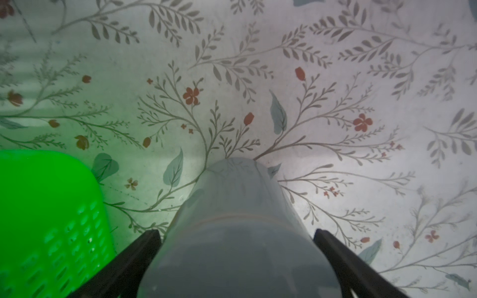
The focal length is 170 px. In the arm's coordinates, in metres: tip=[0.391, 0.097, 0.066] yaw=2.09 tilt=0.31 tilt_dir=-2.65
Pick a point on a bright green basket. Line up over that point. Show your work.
Bright green basket: at (57, 242)
Going straight down, the gripper lands at: (237, 197)
Offset right in the image ≈ -0.097 m
Offset up in the image ≈ 0.003 m
Image right, in the arm's axes = (cos(yaw), sin(yaw)) = (cos(2.09), sin(2.09)) = (-0.496, 0.868)
Image up, in the arm's axes = (-sin(yaw), cos(yaw)) = (-0.868, -0.496)
Move = offset right · image right + offset up · image up = -0.097 · (-0.496, 0.868) + 0.003 · (-0.868, -0.496) = (0.046, -0.086) m
Goal = tip + move = (0.391, 0.097) + (0.046, -0.086) = (0.437, 0.011) m
Length of the move = √(0.046² + (-0.086)²) = 0.098 m
Lined up before moving (within 0.02 m)? 0.098 ≥ 0.02, so no
